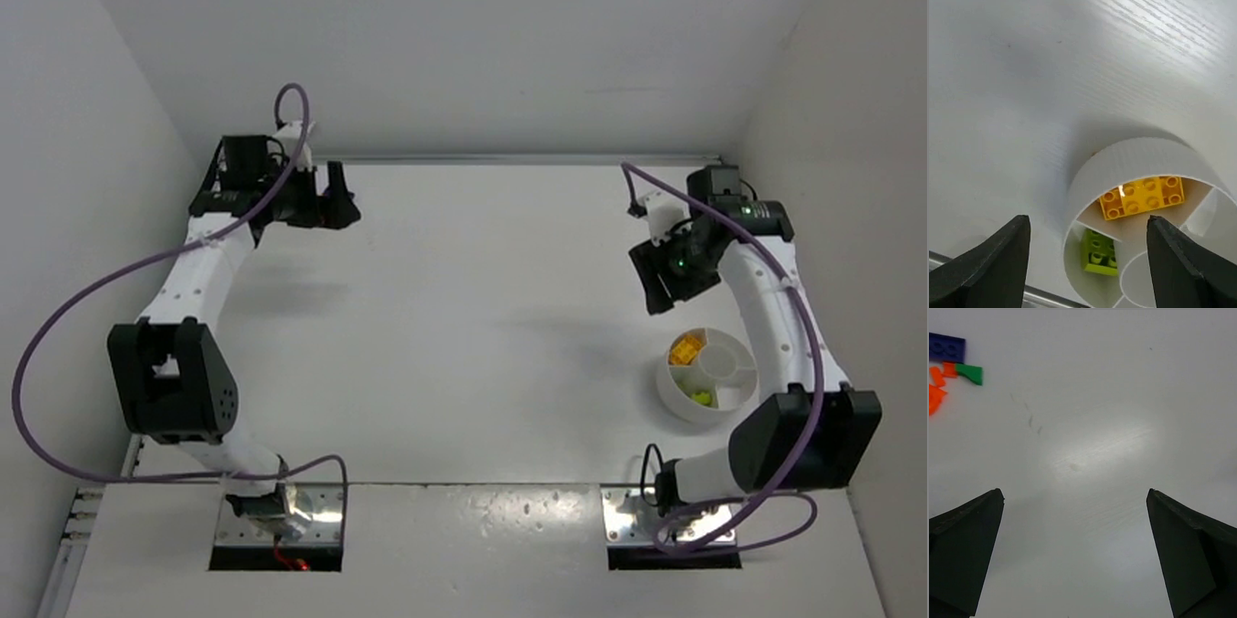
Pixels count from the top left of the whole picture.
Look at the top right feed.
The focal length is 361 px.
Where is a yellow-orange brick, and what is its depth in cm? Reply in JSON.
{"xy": [1143, 197], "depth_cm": 27.5}
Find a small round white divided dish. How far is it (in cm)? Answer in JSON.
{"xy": [1097, 175], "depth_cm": 28.0}
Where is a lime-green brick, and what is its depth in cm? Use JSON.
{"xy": [1101, 250], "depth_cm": 32.9}
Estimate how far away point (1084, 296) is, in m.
0.304
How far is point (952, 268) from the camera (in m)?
0.089
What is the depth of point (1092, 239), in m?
0.337
